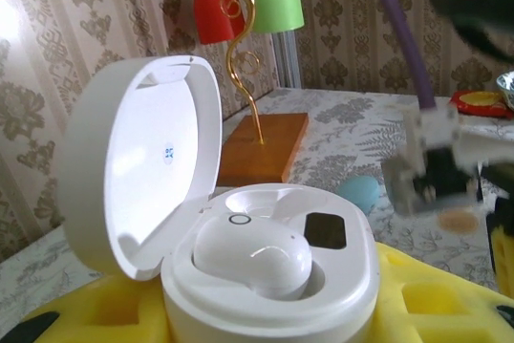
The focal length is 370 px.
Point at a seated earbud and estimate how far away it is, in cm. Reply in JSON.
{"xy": [250, 255], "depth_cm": 6.1}
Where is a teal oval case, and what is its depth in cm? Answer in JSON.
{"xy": [356, 191], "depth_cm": 41.6}
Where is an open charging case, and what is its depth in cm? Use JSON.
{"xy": [142, 179], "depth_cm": 7.9}
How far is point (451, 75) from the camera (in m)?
0.71
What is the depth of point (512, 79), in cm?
58.3
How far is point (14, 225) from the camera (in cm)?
46.7
